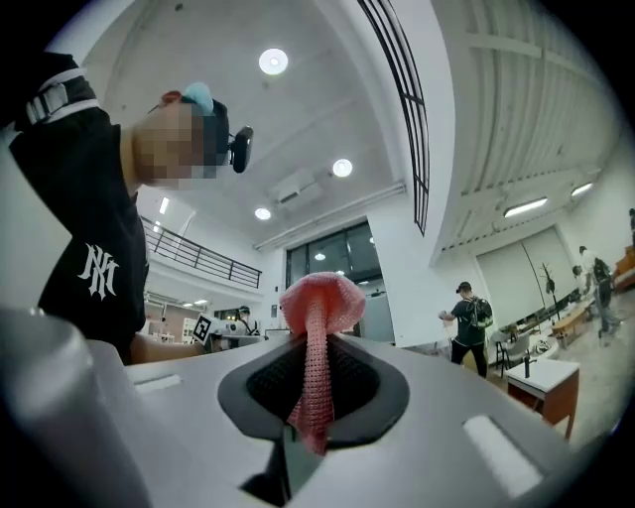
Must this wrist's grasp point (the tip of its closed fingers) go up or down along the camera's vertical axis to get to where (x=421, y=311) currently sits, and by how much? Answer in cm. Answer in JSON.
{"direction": "down", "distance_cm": 124.1}

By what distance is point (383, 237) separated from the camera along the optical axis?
14.176 feet

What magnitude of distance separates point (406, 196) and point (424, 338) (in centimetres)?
422.2

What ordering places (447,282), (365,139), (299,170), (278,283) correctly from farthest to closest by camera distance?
(278,283) → (299,170) → (365,139) → (447,282)

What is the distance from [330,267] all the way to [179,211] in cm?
612.3

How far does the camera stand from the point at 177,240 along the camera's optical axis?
395.9cm

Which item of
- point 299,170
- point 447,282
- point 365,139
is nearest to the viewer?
point 447,282

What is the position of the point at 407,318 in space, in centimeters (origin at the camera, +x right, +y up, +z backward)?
(223.7, -150.0, -318.0)

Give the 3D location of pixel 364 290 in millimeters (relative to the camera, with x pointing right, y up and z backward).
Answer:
(1498, -1000, -4401)

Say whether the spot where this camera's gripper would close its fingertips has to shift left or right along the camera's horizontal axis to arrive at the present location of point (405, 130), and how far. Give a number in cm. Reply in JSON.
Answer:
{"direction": "right", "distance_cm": 186.9}

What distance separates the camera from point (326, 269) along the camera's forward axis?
17.628 ft

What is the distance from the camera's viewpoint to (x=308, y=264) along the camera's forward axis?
19.484 feet

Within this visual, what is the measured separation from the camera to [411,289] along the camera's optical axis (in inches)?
134.07

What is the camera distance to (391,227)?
14.031 feet

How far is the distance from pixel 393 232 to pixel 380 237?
0.418 m

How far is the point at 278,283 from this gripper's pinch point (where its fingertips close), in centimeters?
607.8

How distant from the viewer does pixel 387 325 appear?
143.16 inches

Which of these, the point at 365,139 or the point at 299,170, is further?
the point at 299,170

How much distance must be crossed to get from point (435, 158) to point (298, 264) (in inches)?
219.68

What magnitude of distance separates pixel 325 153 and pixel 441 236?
12.805ft

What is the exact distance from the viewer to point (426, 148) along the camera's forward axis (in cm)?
166.6

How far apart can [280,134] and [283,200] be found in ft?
6.549

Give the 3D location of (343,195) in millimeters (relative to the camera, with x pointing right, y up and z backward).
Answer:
(1050, 2293, -5291)

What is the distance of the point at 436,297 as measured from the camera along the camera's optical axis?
3001 millimetres

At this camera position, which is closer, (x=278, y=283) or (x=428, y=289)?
(x=428, y=289)

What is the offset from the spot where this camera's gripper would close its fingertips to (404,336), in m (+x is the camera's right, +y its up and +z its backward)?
(2.126, -1.843, -2.928)

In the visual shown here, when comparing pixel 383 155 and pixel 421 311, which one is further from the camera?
pixel 383 155
